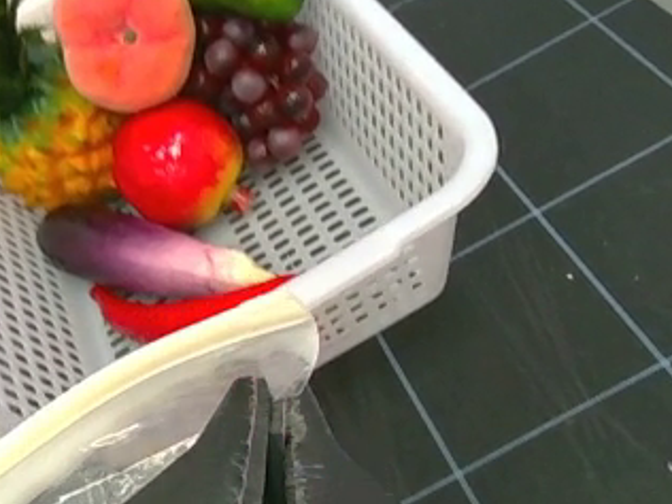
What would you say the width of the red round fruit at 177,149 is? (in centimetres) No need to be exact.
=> 7cm
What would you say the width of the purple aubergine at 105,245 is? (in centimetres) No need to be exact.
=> 4cm
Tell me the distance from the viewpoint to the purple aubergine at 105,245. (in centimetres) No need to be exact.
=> 47cm
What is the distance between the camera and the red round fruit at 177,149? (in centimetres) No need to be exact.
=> 46cm
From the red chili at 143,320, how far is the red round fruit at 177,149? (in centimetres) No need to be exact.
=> 10cm
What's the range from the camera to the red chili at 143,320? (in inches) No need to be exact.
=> 18in
